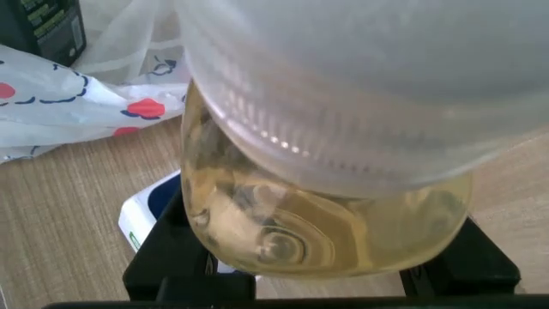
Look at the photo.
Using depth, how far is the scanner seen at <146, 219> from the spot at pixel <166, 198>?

1.8 centimeters

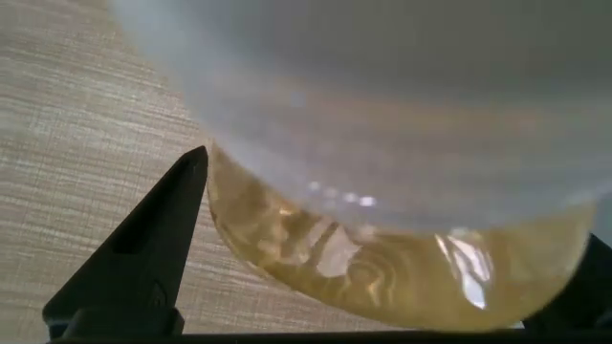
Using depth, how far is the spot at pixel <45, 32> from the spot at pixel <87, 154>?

8.6 centimeters

